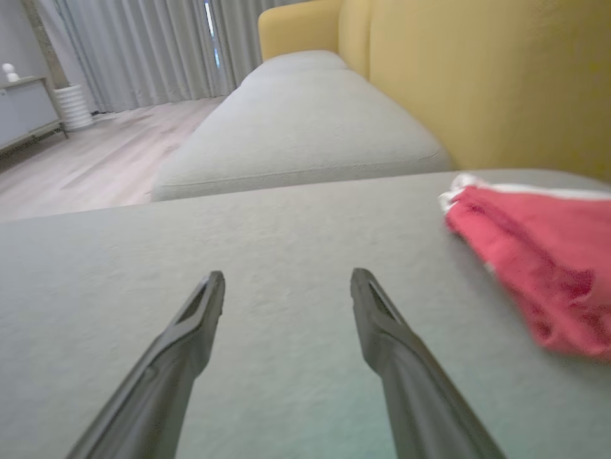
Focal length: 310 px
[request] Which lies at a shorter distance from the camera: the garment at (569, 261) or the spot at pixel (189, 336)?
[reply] spot at pixel (189, 336)
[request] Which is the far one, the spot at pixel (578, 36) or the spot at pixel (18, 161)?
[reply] spot at pixel (18, 161)
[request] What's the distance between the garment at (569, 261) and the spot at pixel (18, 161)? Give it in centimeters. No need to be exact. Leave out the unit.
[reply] 304
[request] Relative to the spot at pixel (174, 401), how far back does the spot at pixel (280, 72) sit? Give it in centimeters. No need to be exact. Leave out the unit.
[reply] 140
